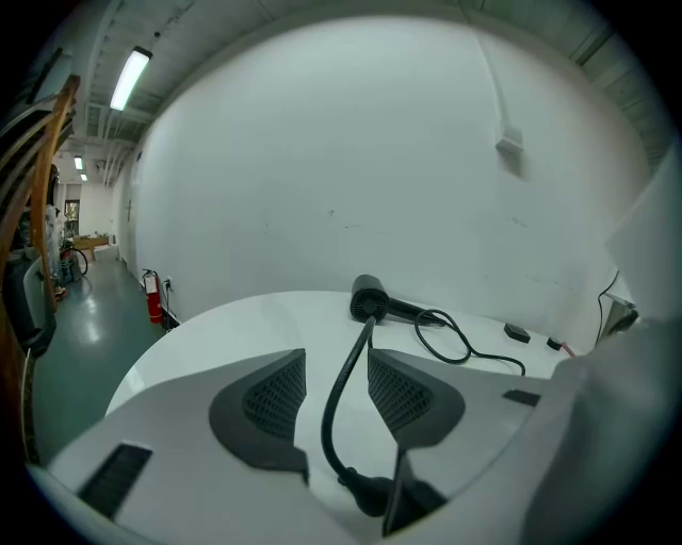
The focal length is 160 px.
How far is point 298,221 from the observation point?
51.2 cm

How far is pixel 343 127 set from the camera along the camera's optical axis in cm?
41.7

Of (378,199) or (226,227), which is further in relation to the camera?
(226,227)

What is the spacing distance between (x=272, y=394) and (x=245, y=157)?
0.804 metres

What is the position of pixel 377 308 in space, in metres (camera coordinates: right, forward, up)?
(0.067, 0.283, -0.065)

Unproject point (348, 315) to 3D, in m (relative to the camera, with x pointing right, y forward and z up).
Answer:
(0.017, 0.312, -0.086)

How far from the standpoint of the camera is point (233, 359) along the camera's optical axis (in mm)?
172

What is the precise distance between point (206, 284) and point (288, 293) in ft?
2.360

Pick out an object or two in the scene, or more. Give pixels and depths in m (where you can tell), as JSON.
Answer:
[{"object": "cord", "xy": [329, 409]}, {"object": "black plug", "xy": [373, 492]}, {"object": "dryer", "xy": [373, 300], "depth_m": 0.281}]

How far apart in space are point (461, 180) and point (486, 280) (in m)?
0.300

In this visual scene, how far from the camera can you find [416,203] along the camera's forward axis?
40.7 cm

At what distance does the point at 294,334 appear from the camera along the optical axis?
0.794 feet

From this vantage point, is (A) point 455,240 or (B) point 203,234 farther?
(B) point 203,234

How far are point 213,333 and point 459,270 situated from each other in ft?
1.899

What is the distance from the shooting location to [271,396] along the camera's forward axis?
7.1 centimetres

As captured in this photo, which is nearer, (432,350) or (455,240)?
(432,350)

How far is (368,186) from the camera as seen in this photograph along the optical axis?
43.5 cm

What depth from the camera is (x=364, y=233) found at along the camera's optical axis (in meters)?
0.461
